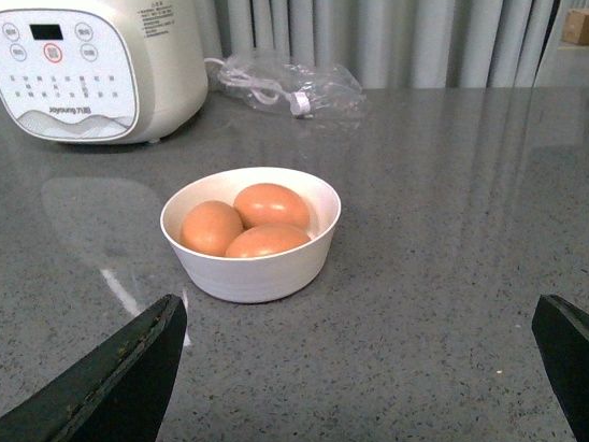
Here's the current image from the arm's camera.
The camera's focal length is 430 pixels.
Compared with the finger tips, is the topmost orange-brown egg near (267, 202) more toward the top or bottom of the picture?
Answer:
top
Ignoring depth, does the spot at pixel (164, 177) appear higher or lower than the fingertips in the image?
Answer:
higher
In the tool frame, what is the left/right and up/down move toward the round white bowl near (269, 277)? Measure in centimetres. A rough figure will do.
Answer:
4 cm left and 9 cm down
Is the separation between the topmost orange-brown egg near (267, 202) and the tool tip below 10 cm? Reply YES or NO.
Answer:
NO
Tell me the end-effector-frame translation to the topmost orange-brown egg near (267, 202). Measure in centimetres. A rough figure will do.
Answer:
4 cm left, 8 cm down and 19 cm forward
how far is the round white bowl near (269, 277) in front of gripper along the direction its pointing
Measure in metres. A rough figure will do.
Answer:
0.12 m
